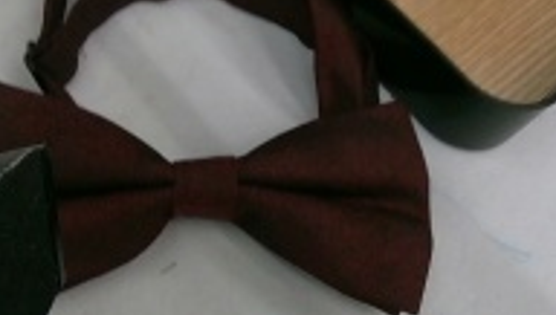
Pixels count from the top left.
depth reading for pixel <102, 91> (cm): 18.3
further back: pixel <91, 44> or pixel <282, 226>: pixel <91, 44>
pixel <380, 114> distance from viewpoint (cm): 17.6
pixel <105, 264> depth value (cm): 15.4
